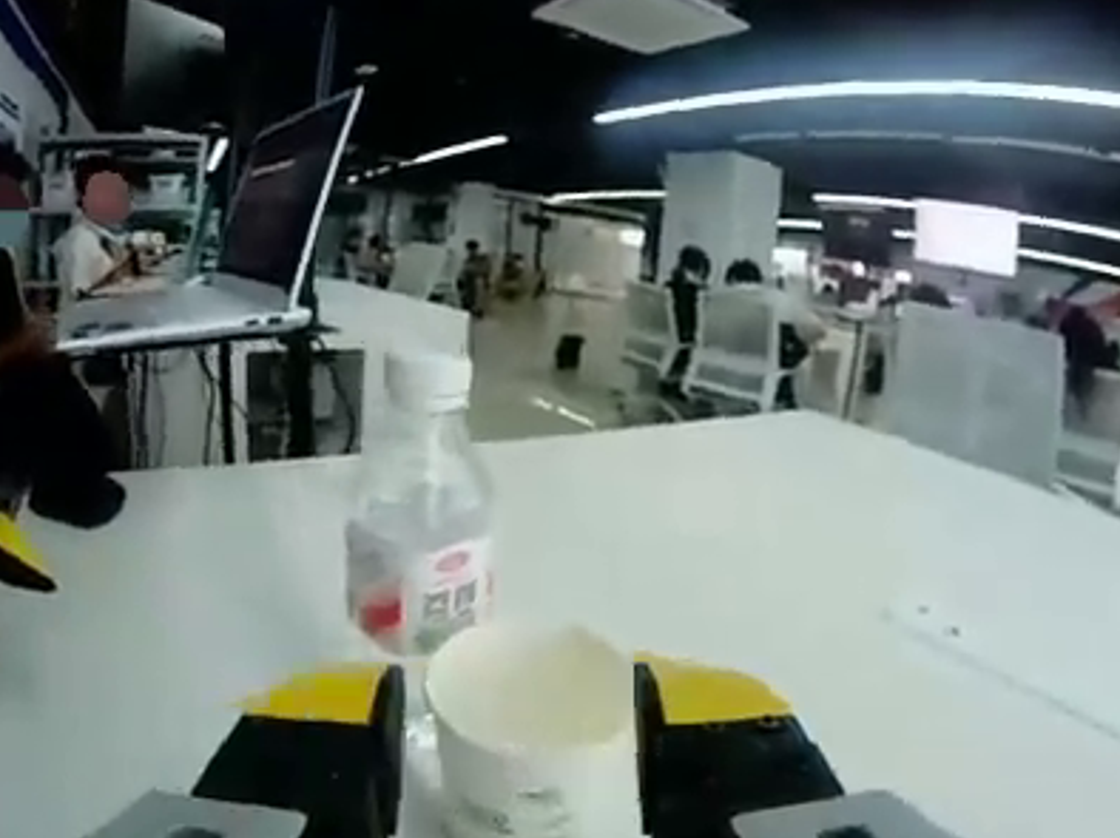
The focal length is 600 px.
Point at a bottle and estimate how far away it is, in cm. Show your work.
Position in the image: (416, 532)
Edges: (353, 504), (490, 504)
Size in the image = 490 - 353 = 137 px
True size ≈ 5.1 cm
Distance from the camera = focal length · true size / size in the image = 600 · 5.1 / 137 = 22.3 cm
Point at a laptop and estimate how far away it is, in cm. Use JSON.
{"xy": [240, 316], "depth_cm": 54.8}
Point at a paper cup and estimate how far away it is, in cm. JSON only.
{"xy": [530, 703], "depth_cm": 17.3}
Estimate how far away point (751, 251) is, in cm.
471.2
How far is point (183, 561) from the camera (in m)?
0.367
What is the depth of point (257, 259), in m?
0.659
